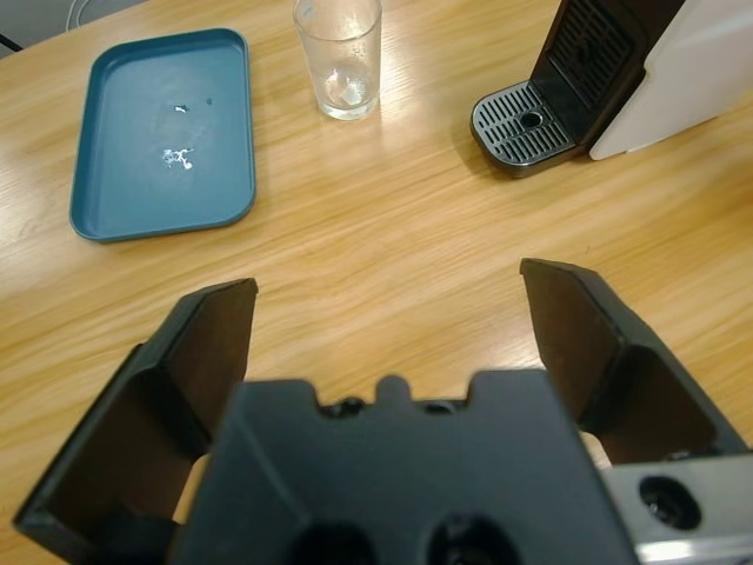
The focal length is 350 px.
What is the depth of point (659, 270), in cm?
30.7
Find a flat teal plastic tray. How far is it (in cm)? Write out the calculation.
Pixel: (164, 131)
Endpoints: (77, 139), (252, 130)
Span in pixels = √((252 - 77)² + (139 - 130)²) = 175 px
Actual span ≈ 17.3 cm
Depth = focal length · actual span / span in pixels = 350 · 17.3 / 175 = 34.6 cm
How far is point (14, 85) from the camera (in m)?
0.37
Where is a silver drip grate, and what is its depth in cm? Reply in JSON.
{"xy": [524, 124], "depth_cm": 32.4}
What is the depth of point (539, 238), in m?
0.32
